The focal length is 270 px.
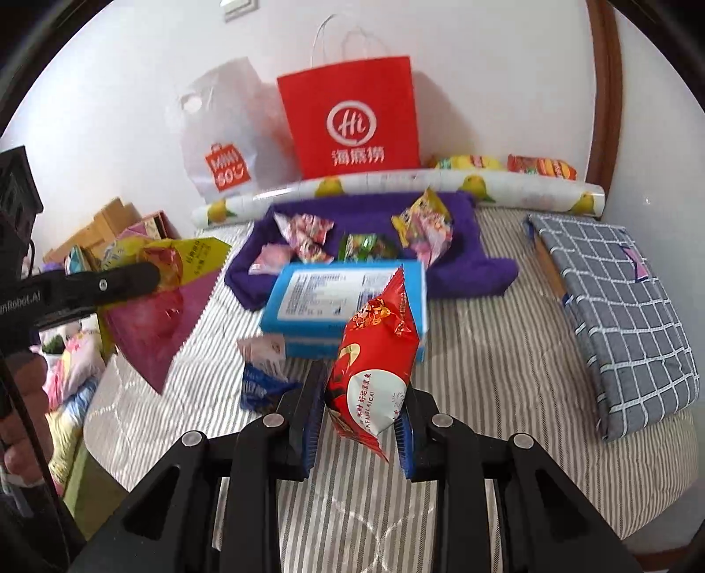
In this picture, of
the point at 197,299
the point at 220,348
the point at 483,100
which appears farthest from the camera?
the point at 483,100

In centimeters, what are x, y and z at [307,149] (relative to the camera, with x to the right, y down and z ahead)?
(-9.5, -28.0, 44.2)

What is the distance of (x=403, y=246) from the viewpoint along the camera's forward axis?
377 millimetres

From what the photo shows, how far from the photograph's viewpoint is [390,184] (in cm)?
42.4

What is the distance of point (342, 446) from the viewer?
213 millimetres

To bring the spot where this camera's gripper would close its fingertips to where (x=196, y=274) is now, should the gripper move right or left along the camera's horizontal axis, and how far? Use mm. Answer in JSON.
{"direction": "left", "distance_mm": 101}

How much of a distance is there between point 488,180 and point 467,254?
0.178m

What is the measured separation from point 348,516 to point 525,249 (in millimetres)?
406

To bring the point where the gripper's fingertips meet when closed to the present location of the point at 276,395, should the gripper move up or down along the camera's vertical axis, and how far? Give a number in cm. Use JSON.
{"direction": "down", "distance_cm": 4.8}

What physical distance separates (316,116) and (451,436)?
490 millimetres

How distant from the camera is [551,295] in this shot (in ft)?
0.938

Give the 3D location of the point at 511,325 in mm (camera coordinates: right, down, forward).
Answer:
(172, 28, 270)

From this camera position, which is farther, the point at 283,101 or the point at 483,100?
the point at 483,100

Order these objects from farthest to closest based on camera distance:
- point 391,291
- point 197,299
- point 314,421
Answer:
point 197,299
point 391,291
point 314,421

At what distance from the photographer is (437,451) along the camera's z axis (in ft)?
0.230

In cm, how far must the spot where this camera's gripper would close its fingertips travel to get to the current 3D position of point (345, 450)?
12.4

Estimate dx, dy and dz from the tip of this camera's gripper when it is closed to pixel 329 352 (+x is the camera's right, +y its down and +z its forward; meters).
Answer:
(-0.029, 0.016, 0.135)

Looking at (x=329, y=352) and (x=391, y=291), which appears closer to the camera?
(x=391, y=291)

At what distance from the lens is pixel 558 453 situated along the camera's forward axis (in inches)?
6.53

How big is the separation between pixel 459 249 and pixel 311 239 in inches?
8.16

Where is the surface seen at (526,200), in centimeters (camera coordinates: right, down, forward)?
(30.2, -17.8, 39.6)

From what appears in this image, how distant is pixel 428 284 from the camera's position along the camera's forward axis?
291 mm

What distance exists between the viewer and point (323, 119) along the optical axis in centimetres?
39.3

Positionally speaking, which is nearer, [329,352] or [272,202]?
[329,352]

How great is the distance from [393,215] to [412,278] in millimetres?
214

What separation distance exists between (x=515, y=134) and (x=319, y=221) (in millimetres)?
478

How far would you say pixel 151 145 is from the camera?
1.708 feet
